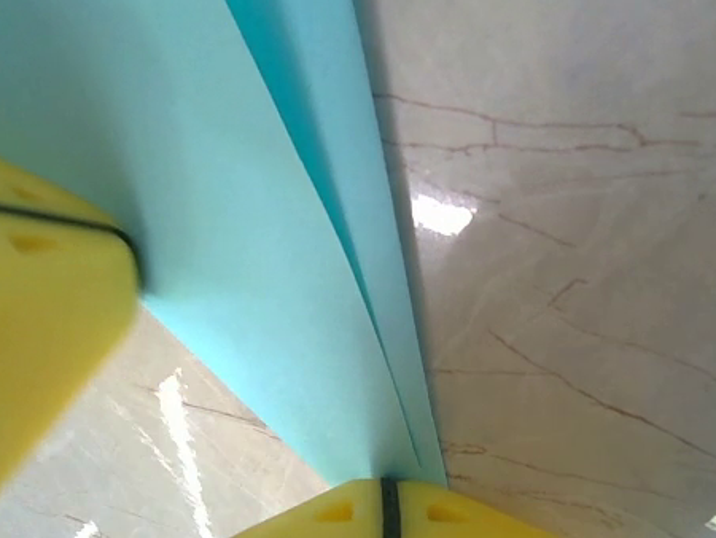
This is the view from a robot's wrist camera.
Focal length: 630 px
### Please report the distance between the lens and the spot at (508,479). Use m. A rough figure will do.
Close to 0.08 m.

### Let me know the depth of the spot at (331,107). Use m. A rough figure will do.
The depth is 0.06 m.

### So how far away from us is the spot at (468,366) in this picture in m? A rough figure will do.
I'd say 0.07 m.

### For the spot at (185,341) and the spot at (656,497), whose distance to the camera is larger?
The spot at (185,341) is further away.

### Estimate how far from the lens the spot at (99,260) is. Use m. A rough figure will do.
0.08 m from the camera.

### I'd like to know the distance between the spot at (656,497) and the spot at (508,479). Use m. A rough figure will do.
Roughly 0.02 m.

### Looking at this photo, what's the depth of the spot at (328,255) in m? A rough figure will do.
Close to 0.07 m.

